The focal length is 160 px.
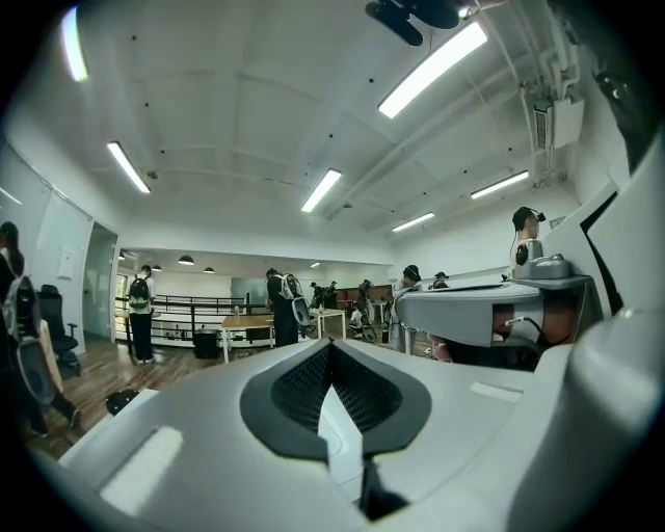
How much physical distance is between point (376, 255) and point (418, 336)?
2.86 meters

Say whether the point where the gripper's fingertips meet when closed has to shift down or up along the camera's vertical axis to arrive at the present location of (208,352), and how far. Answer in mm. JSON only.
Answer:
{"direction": "down", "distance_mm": 1572}

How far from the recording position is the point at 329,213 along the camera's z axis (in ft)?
13.70

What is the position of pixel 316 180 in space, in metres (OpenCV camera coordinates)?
(-0.307, -1.748, 3.096)

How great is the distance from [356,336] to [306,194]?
12.397 feet

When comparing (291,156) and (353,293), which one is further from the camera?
(353,293)

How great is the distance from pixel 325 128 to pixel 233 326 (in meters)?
3.38

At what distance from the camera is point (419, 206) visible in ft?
12.19

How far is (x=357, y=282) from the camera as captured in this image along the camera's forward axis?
575.9cm

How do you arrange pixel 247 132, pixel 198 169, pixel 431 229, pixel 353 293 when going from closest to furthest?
1. pixel 247 132
2. pixel 198 169
3. pixel 431 229
4. pixel 353 293

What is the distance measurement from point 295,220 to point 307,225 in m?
0.34

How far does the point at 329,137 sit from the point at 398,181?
169.1cm

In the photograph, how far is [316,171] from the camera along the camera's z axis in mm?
2868

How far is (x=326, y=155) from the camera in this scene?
2488 mm

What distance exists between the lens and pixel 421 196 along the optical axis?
334.3 cm

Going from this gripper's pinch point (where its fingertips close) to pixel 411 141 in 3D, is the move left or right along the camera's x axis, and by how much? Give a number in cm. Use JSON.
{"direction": "right", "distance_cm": 128.1}

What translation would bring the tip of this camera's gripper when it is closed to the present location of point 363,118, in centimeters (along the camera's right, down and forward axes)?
(46.4, -215.8, 168.3)

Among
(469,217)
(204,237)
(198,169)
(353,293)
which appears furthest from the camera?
(353,293)

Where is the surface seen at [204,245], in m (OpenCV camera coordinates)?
(-2.715, -0.359, 2.818)

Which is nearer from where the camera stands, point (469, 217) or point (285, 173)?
point (285, 173)

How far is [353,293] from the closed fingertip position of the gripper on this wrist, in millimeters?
5519

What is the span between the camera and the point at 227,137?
6.118ft

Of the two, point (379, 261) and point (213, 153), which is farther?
point (379, 261)

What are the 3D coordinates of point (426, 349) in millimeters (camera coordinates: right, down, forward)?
(1786, 1633, 2442)

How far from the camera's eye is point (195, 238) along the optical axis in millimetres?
2741

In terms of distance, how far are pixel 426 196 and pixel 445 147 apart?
146.2cm

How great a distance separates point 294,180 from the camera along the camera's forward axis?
3.06 m
